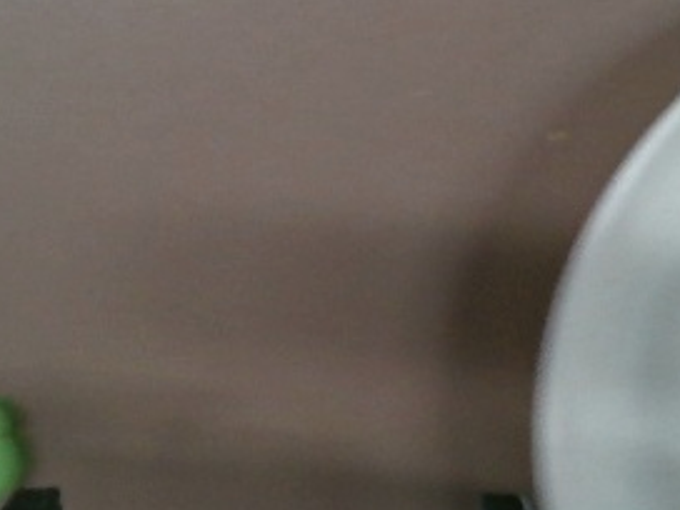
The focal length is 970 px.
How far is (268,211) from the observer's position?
0.746ft

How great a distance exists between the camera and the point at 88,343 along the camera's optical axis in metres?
0.232

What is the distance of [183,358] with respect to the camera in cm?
23.3

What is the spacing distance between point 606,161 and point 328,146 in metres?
0.065

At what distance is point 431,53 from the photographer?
0.726 ft

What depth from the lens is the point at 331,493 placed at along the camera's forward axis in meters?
0.241

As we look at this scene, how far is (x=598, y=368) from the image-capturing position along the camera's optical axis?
0.719 ft

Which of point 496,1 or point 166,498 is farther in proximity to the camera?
point 166,498

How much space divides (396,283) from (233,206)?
0.043 metres

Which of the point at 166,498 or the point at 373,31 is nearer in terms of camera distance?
the point at 373,31

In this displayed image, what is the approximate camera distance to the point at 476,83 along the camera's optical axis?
223 millimetres

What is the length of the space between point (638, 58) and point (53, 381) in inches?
6.21

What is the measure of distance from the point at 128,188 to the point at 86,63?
0.100ft

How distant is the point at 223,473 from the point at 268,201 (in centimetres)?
6.8

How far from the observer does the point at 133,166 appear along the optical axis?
22.4 cm

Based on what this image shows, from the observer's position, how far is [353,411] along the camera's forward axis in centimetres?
23.7

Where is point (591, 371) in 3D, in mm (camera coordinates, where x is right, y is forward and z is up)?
(56, 218, -25)

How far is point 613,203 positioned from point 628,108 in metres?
0.034

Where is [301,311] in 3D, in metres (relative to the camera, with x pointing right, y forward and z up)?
(-0.009, 0.232, -0.013)

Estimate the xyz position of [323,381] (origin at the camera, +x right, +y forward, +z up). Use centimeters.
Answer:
(-0.4, 23.5, -3.0)
